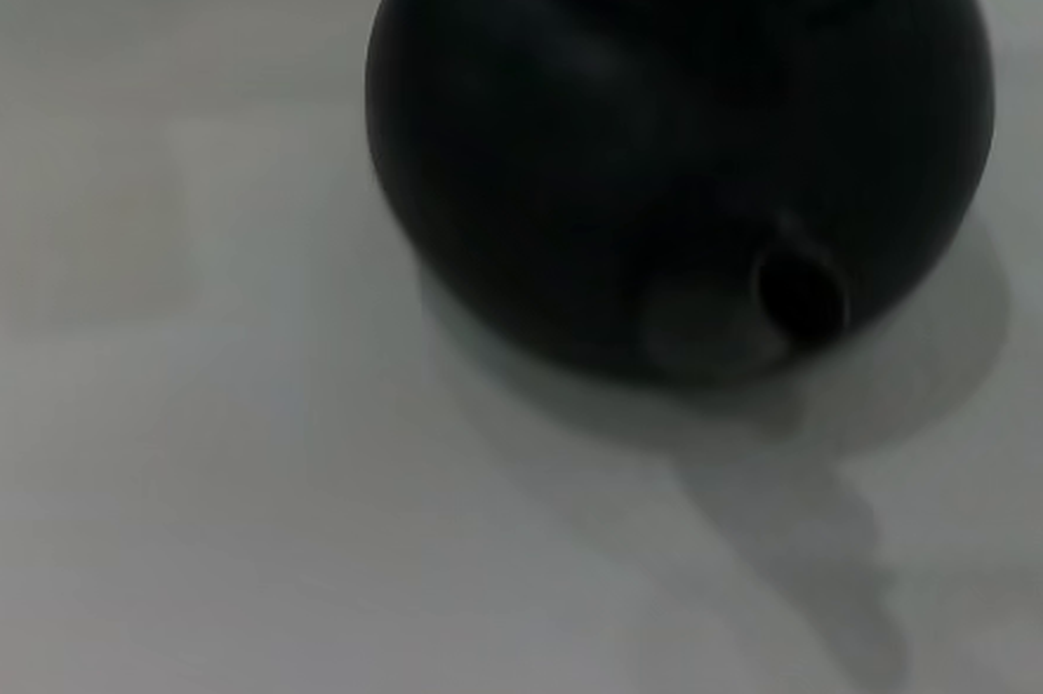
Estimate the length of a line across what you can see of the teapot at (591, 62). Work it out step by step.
Actual size: about 12.4 cm
Edges: (368, 62), (990, 62)
Apparent size = 990 - 368 = 622 px
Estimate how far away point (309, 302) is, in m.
0.327
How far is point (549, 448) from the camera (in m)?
0.300
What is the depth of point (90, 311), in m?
0.324
